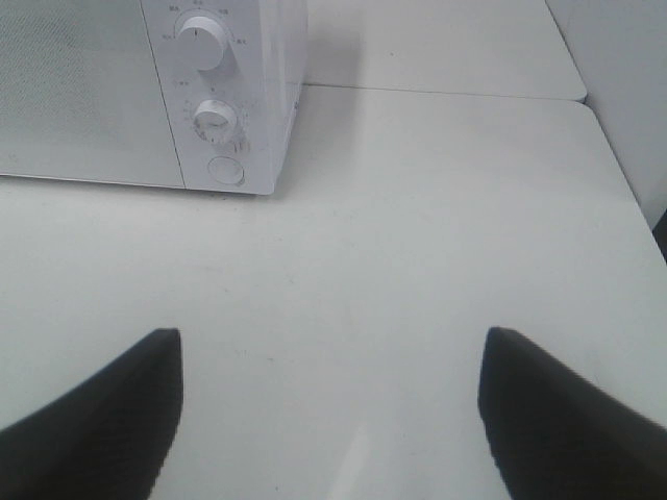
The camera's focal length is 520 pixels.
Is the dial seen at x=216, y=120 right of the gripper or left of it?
Left!
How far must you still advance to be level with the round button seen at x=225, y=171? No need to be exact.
41 cm ahead.
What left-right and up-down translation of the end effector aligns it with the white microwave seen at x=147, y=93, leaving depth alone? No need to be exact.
Move the gripper 16 cm left and 2 cm up.
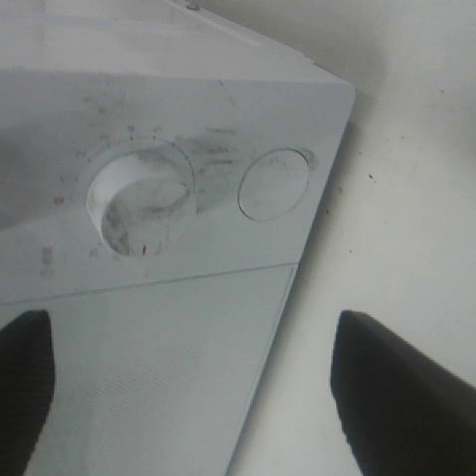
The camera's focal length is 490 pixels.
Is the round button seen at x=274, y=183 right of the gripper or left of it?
Right!
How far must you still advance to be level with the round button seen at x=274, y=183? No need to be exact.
10 cm ahead.
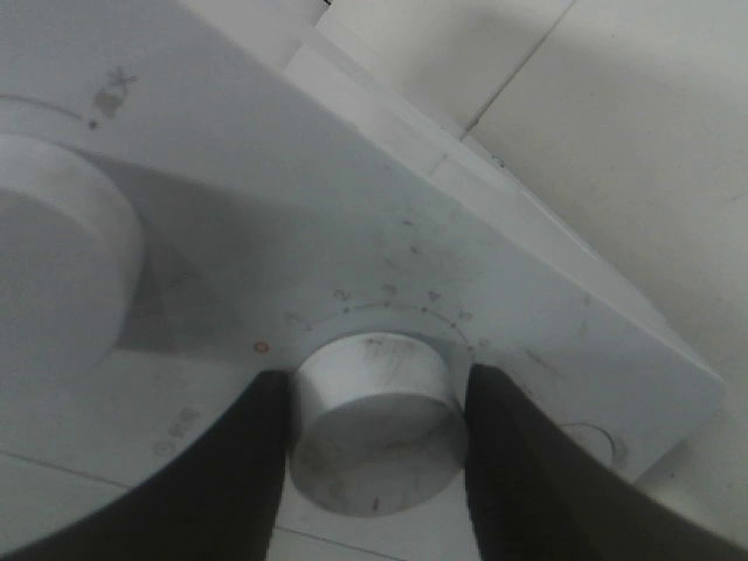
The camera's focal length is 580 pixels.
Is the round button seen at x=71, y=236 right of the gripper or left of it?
Left!
